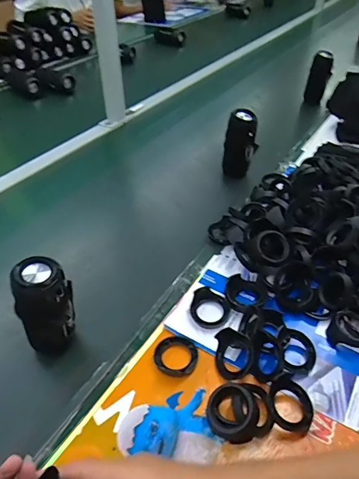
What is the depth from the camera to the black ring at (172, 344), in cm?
52.7
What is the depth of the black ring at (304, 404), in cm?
47.2
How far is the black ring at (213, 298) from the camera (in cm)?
58.6
